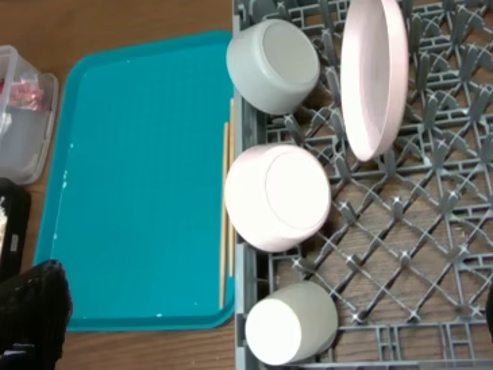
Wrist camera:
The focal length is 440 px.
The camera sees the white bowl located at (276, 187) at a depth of 17.3 in.
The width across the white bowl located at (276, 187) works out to 4.3 in.
